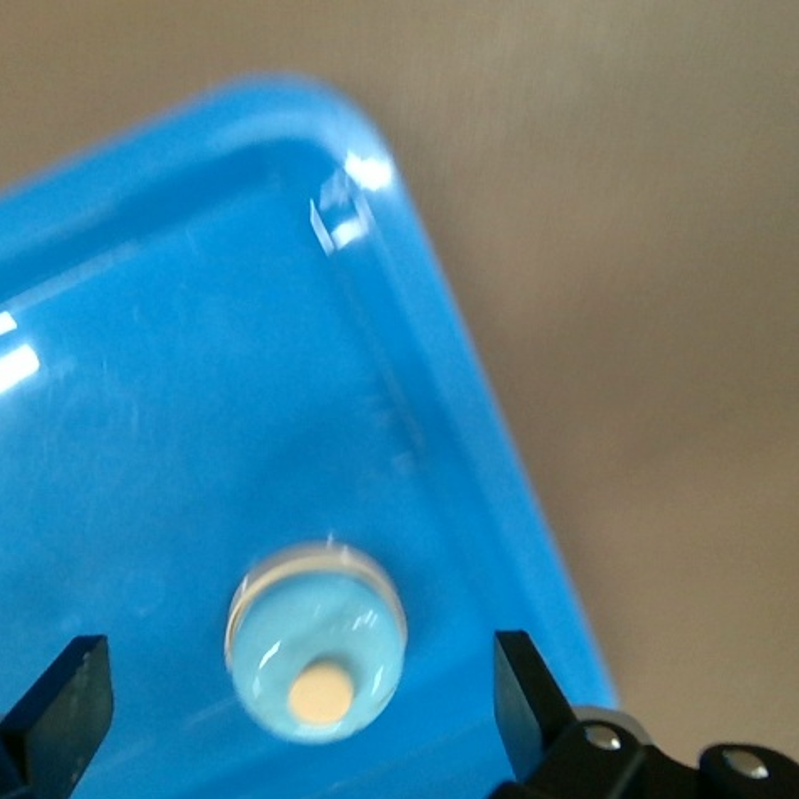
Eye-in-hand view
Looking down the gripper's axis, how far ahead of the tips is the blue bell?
3.8 centimetres
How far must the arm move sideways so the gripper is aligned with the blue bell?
0.2 centimetres right
